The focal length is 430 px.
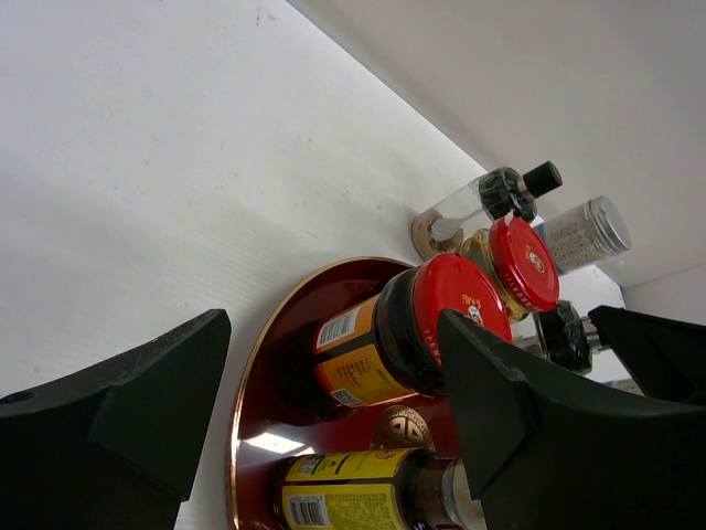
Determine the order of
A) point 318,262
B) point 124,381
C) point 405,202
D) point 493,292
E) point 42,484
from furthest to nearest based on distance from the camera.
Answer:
point 405,202, point 318,262, point 493,292, point 124,381, point 42,484

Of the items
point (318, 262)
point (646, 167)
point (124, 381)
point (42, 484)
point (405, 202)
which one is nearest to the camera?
point (42, 484)

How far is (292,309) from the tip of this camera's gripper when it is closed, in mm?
153

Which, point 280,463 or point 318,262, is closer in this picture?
point 280,463

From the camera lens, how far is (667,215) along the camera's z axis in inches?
27.42

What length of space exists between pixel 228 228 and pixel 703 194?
72.4 cm

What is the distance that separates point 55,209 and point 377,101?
1.218 ft

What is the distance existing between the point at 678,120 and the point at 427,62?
0.34 meters

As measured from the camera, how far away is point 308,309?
1.020ft

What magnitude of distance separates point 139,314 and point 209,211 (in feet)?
0.29

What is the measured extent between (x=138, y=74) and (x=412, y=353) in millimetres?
272

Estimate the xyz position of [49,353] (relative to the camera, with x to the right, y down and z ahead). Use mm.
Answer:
(-145, 40, 208)

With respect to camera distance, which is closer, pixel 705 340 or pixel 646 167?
pixel 705 340

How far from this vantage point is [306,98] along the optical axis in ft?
1.37

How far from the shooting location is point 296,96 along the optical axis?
0.41 m

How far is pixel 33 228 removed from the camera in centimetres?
22.4

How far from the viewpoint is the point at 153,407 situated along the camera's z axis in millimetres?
93

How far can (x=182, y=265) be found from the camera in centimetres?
27.0

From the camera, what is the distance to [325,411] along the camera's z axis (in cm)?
26.0

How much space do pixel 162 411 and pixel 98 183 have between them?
0.683 feet

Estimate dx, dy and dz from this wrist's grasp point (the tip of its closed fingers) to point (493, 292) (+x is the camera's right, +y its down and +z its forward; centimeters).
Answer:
(8.3, -0.6, 7.5)

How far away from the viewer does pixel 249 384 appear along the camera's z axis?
248 millimetres

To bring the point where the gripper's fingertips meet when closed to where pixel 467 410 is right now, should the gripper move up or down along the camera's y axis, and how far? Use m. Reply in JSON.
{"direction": "down", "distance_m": 0.020}

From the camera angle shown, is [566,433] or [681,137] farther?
[681,137]

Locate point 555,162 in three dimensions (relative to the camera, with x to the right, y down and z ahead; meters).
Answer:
(0.314, -0.161, 0.636)

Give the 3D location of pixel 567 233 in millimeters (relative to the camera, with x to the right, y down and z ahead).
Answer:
(214, -36, 411)

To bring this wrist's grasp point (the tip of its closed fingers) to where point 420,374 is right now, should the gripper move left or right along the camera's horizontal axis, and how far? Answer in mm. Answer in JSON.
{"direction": "right", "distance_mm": 39}
